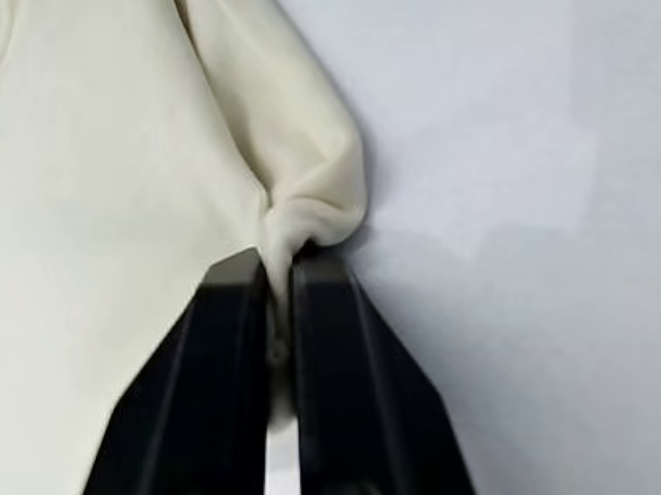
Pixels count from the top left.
Q1. Compared with the spot at (7, 39), is the spot at (363, 126) farther from the camera?
A1. No

Q2. Compared with the spot at (446, 246), is the spot at (313, 16) farther from the camera?
A2. Yes

Q3. I'd like the distance from the camera to the spot at (296, 110).
A3. In this image, the depth of the spot at (296, 110) is roughly 0.099 metres.

